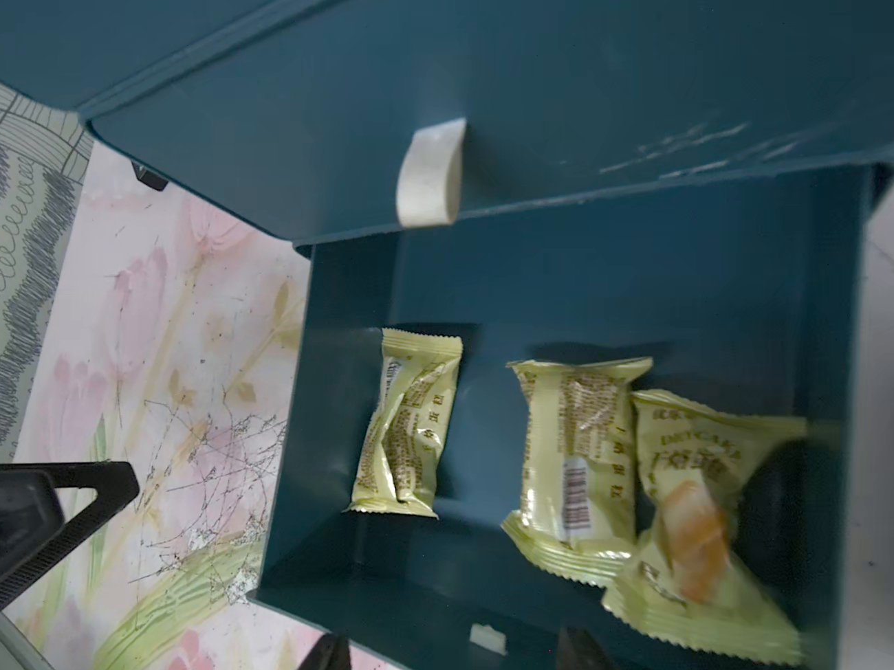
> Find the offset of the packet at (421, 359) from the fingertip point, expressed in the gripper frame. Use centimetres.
left: 1.4 / up: 0.4 / forward: 14.0
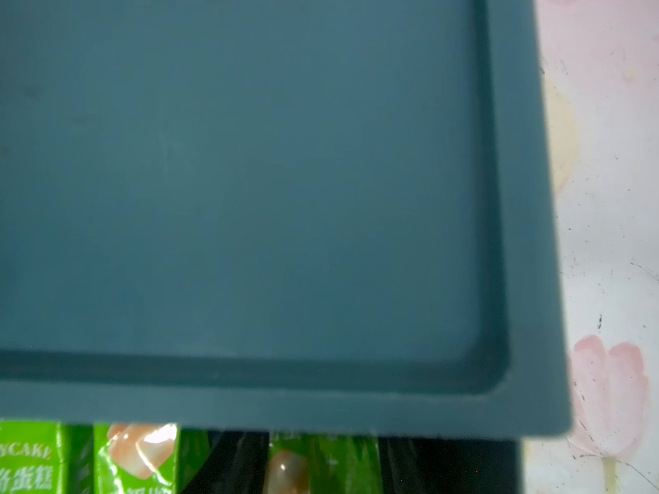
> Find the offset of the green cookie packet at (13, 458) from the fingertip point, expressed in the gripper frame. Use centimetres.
left: 10.8 / down: 1.9 / back: 0.8
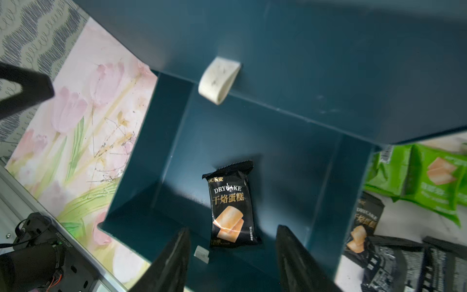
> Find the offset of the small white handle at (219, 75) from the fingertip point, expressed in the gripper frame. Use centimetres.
left: 0.6 / up: 8.0 / forward: 2.0
